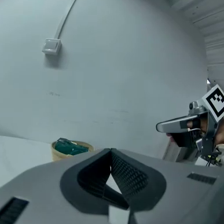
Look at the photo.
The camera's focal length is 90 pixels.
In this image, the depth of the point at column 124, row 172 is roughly 0.081 metres.
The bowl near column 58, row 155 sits 0.334 metres from the camera.
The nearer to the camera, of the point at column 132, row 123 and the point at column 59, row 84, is the point at column 59, row 84.
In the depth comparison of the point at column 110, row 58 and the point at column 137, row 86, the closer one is the point at column 110, row 58.
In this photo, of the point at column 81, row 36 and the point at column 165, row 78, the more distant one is the point at column 165, row 78.
